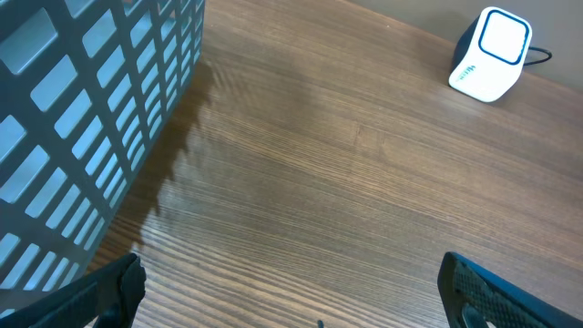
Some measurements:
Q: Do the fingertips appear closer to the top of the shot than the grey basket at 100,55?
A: no
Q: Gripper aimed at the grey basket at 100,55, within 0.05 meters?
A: no
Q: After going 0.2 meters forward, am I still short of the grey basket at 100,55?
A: no
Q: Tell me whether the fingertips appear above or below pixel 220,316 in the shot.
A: above
